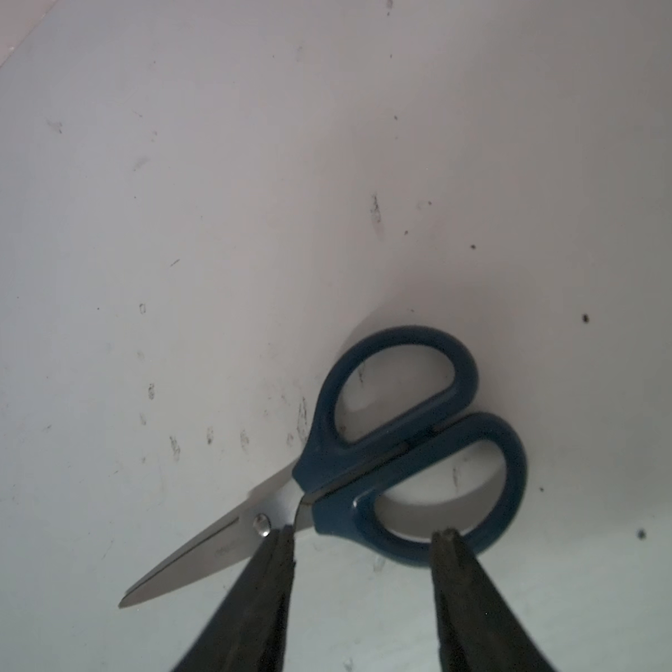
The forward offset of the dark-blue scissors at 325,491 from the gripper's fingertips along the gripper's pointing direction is 0.026 metres.
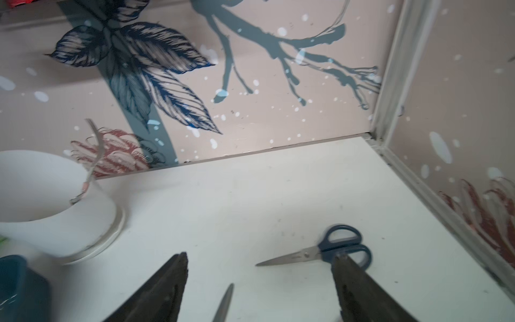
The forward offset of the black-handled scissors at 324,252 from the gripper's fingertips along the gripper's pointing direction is 0.125 metres.
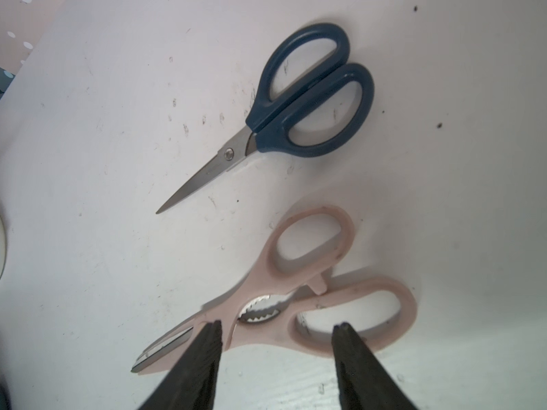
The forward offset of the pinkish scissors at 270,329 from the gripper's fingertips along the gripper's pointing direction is 0.029 metres.
